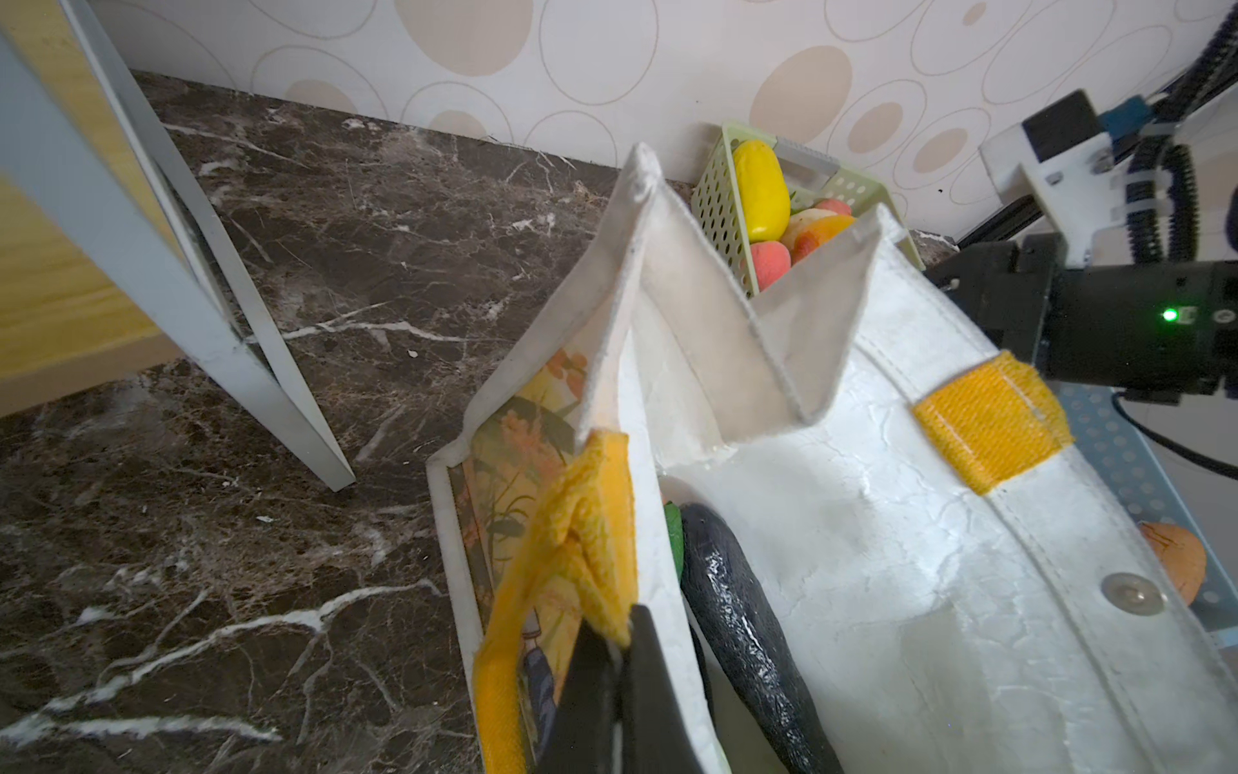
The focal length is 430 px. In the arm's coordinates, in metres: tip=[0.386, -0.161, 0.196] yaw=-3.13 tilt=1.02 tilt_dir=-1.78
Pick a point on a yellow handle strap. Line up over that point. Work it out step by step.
Yellow handle strap: pixel (578, 544)
Spot straight below the gripper: (502, 648)
Error right in the picture ~ -0.014 m, after correcting for the viewing angle (in raw pixels, the point is right of the landing spot)
Error up in the picture ~ 0.013 m
Picture right, in the arm's axes = (cos(yaw), sin(yaw)) = (cos(-3.13), sin(-3.13)) = (-1.000, -0.012)
Picture up, in the arm's axes = (-sin(yaw), cos(yaw)) = (0.012, -1.000)
Move = error right * picture right + error up * picture up = -0.014 * (-1.000, -0.012) + 0.013 * (0.012, -1.000) = (0.014, -0.013) m
Target = tip + move = (0.386, -0.161) + (0.014, -0.013) = (0.400, -0.174) m
Distance to move = sqrt(0.014**2 + (-0.013)**2) = 0.019 m
Lined up before the move (within 0.02 m)? 0.019 < 0.02, so yes
